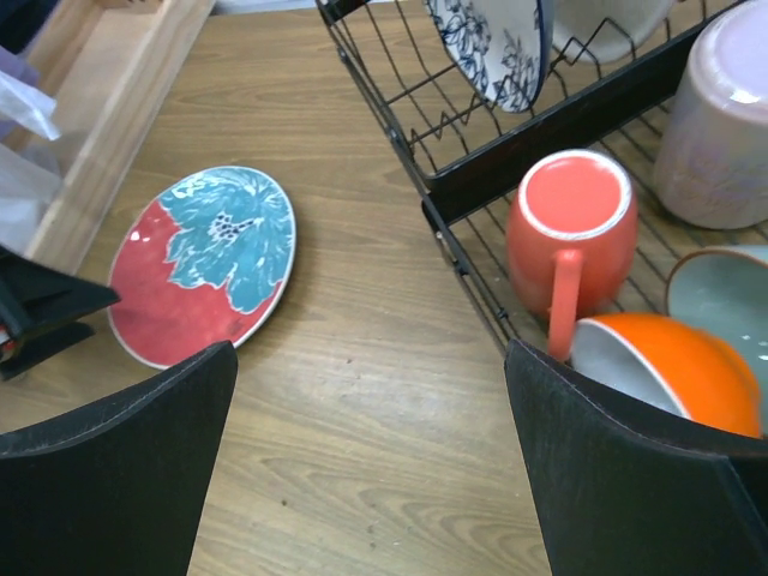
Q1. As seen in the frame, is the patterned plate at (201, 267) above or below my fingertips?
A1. Above.

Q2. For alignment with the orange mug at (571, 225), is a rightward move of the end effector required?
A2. Yes.

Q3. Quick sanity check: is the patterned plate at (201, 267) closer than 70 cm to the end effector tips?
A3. Yes.

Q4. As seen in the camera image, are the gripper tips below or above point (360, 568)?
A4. Above.

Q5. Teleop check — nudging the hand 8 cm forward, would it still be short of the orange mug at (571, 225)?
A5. Yes.

